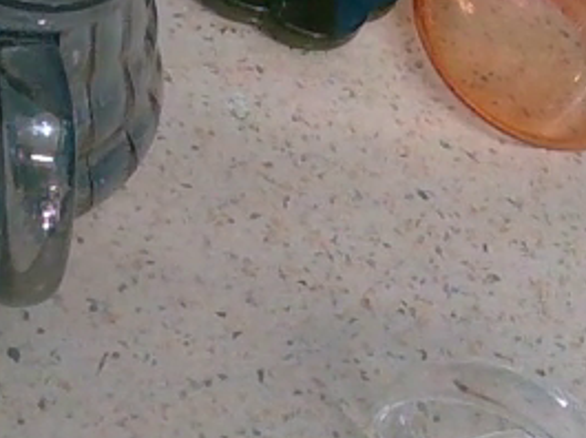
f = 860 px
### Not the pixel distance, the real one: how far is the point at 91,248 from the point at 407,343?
4.2 inches.

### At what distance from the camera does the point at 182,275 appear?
10.3 inches.

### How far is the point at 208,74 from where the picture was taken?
11.8 inches.

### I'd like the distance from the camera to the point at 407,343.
11.2 inches.

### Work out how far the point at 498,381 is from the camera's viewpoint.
11.5 inches.

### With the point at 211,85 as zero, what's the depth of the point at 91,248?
-1.8 inches.

